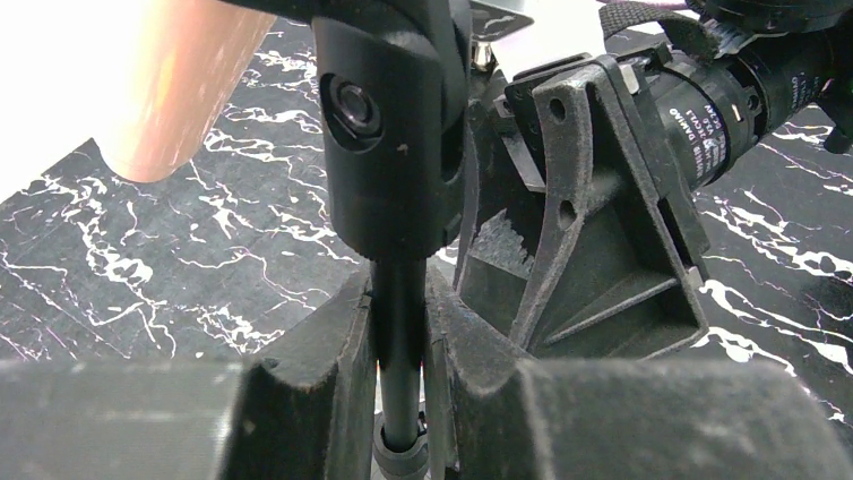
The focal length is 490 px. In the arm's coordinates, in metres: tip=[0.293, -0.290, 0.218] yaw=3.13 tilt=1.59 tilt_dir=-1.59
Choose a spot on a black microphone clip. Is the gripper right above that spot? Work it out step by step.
Black microphone clip: pixel (389, 118)
Where the gripper would land: (419, 454)
Gap right in the picture ≈ 0.003 m
Gap up in the picture ≈ -0.023 m (as if seen from straight overhead; perspective puts the point's pixel above the landing spot)
Picture right, in the arm's axes = (cos(yaw), sin(yaw)) = (cos(3.13), sin(3.13)) = (-1.000, 0.012)
Picture up, in the arm's axes = (-sin(yaw), cos(yaw)) = (-0.012, -1.000)
Move = gap right × picture right + gap up × picture up = 0.003 × (-1.000, 0.012) + (-0.023) × (-0.012, -1.000) = (-0.003, 0.023) m
Target = tip + move = (0.293, -0.290) + (-0.003, 0.023) = (0.290, -0.267) m
Distance to move = √((-0.003)² + 0.023²) = 0.023 m
Lined up (within 0.02 m)? 0.023 ≥ 0.02, so no
